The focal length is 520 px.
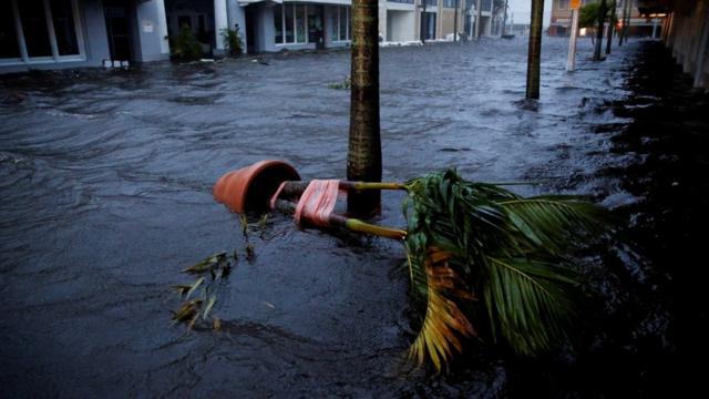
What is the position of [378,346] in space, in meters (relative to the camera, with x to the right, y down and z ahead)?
(0.15, 0.91, 3.24)

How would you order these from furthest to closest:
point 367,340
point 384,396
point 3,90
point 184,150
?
point 3,90 → point 184,150 → point 367,340 → point 384,396

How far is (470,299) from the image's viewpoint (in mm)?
3100

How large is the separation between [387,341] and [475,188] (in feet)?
3.74

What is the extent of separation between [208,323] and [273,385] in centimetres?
81

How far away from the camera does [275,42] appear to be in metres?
34.6

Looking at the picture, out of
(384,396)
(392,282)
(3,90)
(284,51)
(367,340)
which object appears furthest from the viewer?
(284,51)

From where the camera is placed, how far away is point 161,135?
31.6 ft

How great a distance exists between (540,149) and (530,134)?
120 centimetres

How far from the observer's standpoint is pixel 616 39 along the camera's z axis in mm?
61719

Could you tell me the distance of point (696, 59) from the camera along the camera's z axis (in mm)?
17422

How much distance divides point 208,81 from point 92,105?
601 cm

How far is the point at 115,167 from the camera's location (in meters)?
7.55

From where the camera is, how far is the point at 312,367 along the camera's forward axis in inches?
120

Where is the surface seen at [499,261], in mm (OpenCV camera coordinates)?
(847, 360, 3070)

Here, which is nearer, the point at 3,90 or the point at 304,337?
the point at 304,337

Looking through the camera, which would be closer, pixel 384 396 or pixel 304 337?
pixel 384 396

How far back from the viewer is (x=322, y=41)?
3981 cm

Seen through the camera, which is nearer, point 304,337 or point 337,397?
point 337,397

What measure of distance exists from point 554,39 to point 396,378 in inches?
2986

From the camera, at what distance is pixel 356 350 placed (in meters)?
3.21

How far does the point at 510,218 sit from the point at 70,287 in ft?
10.8

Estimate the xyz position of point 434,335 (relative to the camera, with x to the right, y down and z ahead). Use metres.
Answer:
(0.45, 0.76, 2.95)
